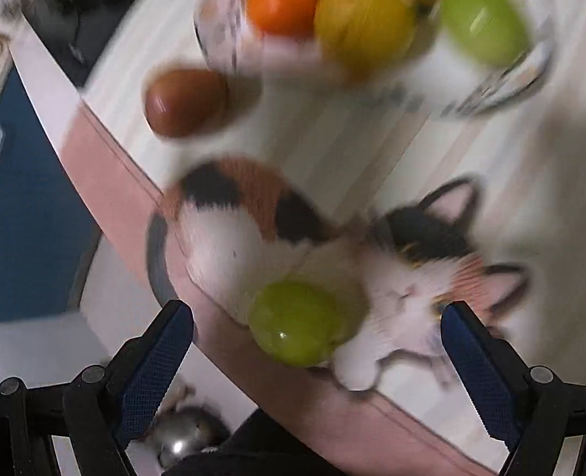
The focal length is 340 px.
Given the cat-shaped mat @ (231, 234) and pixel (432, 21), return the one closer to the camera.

Pixel (432, 21).

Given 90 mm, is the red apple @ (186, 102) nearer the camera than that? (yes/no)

No.

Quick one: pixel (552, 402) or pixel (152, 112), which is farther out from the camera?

Pixel (152, 112).

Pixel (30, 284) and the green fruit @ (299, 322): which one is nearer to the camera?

The green fruit @ (299, 322).

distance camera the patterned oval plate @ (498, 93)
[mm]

153 mm.

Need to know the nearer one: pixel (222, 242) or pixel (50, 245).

Pixel (222, 242).

